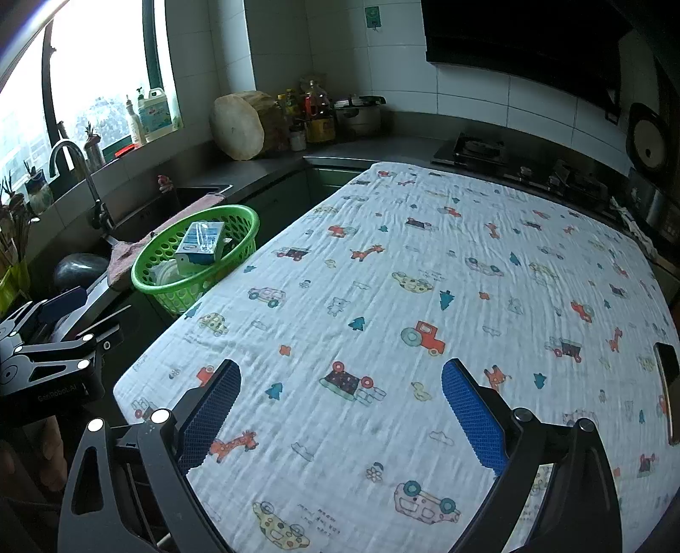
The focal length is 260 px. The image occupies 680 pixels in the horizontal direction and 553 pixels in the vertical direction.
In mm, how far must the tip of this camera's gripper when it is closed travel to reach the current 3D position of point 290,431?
108

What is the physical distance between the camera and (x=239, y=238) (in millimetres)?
543

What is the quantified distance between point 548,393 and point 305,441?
22.7cm

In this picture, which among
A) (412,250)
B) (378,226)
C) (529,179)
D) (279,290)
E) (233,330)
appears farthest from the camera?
(529,179)

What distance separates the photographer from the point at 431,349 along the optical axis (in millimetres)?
235

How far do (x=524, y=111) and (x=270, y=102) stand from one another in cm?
104.5

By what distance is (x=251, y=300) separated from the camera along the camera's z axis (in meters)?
0.31

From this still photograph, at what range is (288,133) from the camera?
0.86 metres

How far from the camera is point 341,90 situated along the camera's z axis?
1.05 m

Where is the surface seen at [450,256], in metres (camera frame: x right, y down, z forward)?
(0.152, -0.045, 0.333)

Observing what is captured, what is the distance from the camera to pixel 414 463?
0.16 metres

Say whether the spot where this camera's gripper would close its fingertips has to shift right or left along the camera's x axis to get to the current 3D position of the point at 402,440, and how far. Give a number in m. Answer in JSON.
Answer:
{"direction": "right", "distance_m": 0.048}

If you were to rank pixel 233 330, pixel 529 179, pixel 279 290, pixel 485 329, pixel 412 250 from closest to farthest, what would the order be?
1. pixel 485 329
2. pixel 233 330
3. pixel 279 290
4. pixel 412 250
5. pixel 529 179

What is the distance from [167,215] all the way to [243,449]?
3.161ft

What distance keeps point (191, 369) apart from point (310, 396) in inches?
5.28

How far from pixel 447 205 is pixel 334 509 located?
1.616 ft

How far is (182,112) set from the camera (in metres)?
0.79

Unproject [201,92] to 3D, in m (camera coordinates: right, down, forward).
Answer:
(-0.626, -0.897, 0.811)

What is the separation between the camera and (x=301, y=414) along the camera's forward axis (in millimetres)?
202

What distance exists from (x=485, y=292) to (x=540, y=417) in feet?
0.53

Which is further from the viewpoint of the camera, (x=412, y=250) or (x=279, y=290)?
(x=412, y=250)

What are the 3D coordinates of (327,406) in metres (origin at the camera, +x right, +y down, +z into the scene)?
(-0.010, 0.098, 0.206)

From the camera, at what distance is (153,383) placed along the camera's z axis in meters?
0.22

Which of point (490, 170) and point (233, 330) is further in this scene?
point (490, 170)

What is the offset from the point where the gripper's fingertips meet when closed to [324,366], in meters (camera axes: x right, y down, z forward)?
(-0.014, 0.034, 0.106)

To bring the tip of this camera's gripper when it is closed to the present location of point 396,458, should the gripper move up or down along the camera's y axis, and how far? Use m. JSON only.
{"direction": "down", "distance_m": 0.092}

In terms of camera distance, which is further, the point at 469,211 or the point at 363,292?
the point at 469,211
